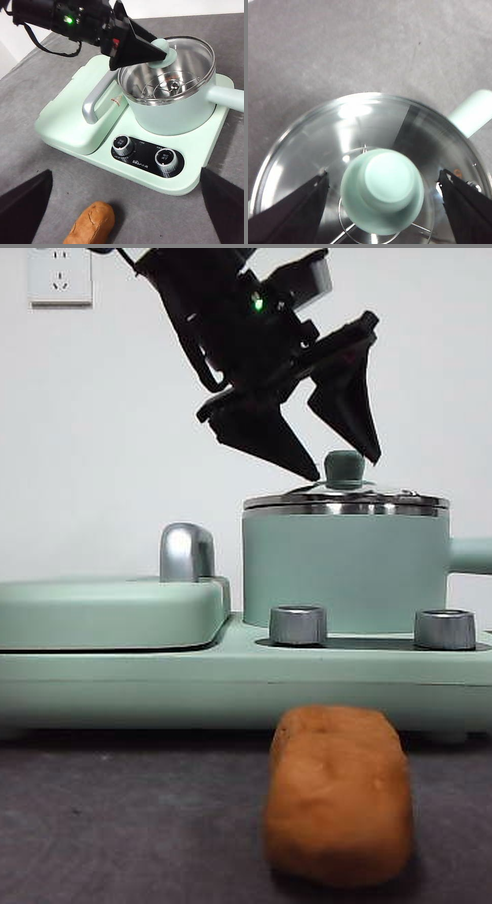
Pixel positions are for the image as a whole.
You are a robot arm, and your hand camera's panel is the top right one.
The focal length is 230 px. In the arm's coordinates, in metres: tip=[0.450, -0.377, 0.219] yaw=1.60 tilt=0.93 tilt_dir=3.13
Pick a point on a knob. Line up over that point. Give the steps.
Knob: pixel (383, 190)
Spot straight below the gripper: (386, 177)
Gap right in the image ≈ -0.002 m
Gap up in the image ≈ -0.008 m
Image right, in the arm's axes = (cos(yaw), sin(yaw)) = (cos(1.60), sin(1.60)) = (-0.029, 1.000)
Image up, in the arm's axes = (-sin(yaw), cos(yaw)) = (-1.000, -0.029)
Move = gap right × image right + gap up × image up = -0.002 × (-0.029, 1.000) + (-0.008) × (-1.000, -0.029) = (0.008, -0.002) m
Target = tip + move = (0.450, -0.377) + (0.008, -0.002) = (0.458, -0.379) m
Length of the move = √(0.008² + (-0.002)²) = 0.008 m
Already lined up (within 0.02 m)? 0.008 < 0.02, so yes
